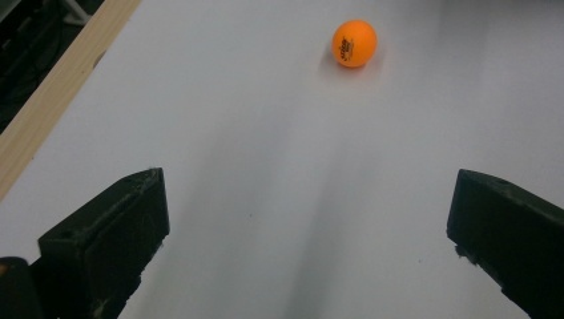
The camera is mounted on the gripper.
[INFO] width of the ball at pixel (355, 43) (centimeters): 3.9
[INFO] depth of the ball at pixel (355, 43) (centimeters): 24.4
